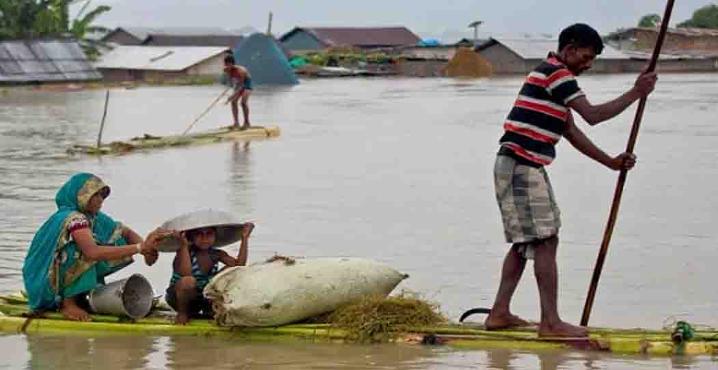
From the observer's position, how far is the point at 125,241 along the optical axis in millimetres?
5982

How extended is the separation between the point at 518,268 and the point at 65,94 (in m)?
31.3

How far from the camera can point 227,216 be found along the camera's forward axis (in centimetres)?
591

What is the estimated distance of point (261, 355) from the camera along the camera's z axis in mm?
5568

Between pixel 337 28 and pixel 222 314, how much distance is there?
6100 centimetres

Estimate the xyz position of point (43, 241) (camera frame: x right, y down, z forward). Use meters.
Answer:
(-1.29, 0.23, 5.90)

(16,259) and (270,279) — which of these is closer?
(270,279)

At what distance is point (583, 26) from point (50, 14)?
125 feet

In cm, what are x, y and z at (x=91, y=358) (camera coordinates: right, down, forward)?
(-104, 67, 563)

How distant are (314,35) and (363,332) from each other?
57356mm

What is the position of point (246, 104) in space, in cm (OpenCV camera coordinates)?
(-138, -99, 1764)

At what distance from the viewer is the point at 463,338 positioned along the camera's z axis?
5.53m

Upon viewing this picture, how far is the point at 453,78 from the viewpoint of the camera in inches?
1922

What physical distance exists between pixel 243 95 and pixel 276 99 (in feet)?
47.9

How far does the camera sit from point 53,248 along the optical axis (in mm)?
5862

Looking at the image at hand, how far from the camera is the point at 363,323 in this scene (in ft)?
18.6

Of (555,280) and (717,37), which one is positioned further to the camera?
(717,37)

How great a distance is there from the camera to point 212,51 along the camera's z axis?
46.3m

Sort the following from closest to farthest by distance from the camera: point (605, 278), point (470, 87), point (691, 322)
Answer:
point (691, 322) → point (605, 278) → point (470, 87)

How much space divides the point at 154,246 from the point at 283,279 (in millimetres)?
533

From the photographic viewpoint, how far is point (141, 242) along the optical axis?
585 centimetres

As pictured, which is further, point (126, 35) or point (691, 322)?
point (126, 35)

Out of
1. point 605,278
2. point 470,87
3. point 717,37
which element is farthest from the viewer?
point 717,37
